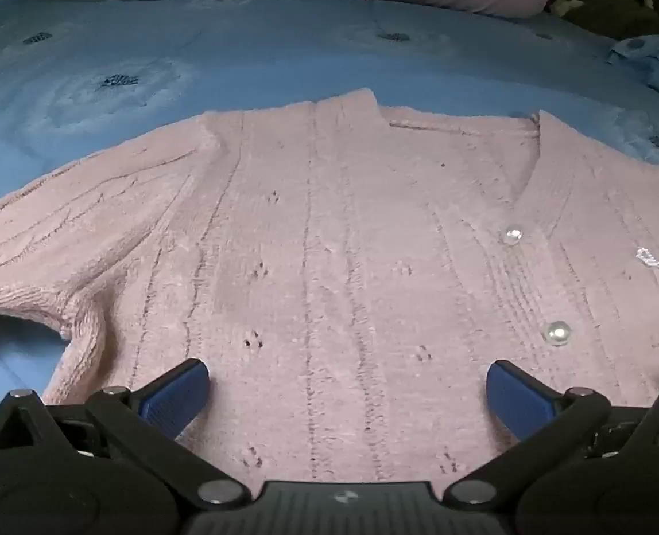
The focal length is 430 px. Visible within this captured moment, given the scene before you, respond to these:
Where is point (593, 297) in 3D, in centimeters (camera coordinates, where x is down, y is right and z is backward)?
(1.7, 14.1, -19.8)

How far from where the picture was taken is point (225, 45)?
0.45 meters

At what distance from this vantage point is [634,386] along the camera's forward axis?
6.27 inches

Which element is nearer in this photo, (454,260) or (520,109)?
(454,260)

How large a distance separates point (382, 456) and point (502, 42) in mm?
654

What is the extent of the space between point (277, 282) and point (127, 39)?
1.630 feet

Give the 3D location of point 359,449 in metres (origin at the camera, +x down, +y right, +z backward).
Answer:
(0.065, 0.010, -0.144)

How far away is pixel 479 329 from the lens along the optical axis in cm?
18.4

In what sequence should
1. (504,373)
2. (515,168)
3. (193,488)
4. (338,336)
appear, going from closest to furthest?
(193,488), (504,373), (338,336), (515,168)

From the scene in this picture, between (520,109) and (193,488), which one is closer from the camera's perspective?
(193,488)

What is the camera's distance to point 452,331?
0.18 m

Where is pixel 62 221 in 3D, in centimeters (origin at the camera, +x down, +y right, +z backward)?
(-2.7, -15.5, -21.4)

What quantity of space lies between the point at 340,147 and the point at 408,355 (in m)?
0.16

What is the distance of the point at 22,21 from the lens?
0.64 metres

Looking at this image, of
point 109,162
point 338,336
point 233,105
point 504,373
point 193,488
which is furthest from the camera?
point 233,105

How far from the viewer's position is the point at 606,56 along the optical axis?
0.64 m

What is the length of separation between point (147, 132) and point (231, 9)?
1.458 feet

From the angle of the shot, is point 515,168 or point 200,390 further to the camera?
point 515,168

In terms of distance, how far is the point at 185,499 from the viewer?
0.06 meters

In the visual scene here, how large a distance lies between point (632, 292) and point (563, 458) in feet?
0.63

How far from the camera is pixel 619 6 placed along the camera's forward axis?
0.75 metres

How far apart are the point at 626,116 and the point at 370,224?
401 mm

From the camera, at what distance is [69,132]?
30.3 centimetres
